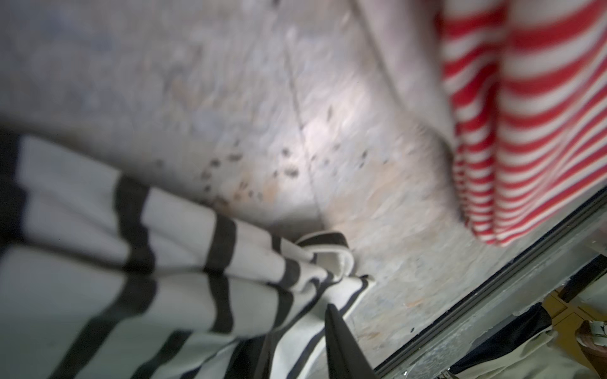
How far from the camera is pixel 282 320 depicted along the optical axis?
0.241 feet

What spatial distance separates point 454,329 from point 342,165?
1.072 feet

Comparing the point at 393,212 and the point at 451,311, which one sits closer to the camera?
the point at 393,212

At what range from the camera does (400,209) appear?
94 millimetres

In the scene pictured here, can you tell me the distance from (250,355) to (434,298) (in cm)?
18.7

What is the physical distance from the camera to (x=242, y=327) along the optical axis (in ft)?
0.207

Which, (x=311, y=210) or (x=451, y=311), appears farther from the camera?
(x=451, y=311)

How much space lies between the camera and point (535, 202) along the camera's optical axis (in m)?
0.090

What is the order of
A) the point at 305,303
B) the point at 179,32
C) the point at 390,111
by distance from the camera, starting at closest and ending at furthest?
1. the point at 179,32
2. the point at 390,111
3. the point at 305,303

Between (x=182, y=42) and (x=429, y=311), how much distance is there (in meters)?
0.258

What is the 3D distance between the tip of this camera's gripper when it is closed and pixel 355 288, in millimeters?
29

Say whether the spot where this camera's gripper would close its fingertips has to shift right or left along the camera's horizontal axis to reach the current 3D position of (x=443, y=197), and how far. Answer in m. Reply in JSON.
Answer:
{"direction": "right", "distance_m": 0.069}

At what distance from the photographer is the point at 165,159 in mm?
50

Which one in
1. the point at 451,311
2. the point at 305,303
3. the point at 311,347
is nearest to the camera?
the point at 305,303

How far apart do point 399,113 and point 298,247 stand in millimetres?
52

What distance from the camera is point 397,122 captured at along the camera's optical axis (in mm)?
67

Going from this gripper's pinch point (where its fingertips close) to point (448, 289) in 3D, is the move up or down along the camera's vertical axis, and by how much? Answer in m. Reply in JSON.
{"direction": "down", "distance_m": 0.031}

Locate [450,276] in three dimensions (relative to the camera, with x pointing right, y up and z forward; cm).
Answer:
(12.2, -6.4, 17.1)

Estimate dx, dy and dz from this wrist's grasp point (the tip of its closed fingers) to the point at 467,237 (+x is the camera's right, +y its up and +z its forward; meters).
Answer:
(0.111, 0.023, 0.045)

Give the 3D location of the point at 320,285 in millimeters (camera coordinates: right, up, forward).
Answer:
(8, -36, 88)

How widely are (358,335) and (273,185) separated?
0.155m

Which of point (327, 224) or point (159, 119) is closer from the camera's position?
point (159, 119)

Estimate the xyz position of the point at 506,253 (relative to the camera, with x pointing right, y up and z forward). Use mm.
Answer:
(191, -53, 196)

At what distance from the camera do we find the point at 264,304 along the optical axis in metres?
0.067

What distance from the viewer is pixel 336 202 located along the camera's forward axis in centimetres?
7.8

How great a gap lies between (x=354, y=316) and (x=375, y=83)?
0.136 meters

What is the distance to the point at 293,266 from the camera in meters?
0.072
